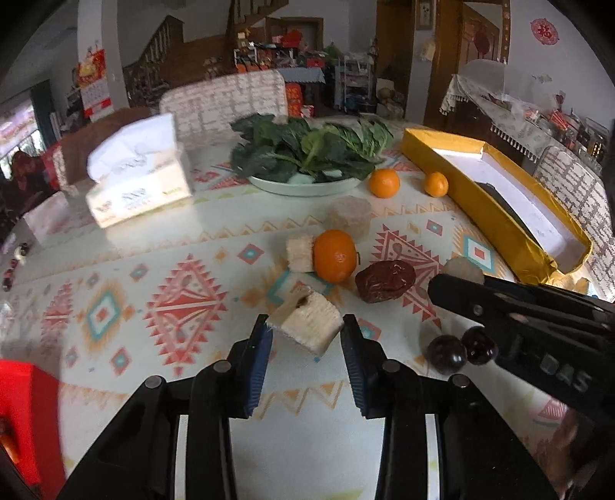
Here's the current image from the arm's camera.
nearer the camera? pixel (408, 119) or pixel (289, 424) pixel (289, 424)
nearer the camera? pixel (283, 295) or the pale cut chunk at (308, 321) pale cut chunk at (308, 321)
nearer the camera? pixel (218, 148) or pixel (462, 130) pixel (218, 148)
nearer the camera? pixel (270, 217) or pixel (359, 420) pixel (359, 420)
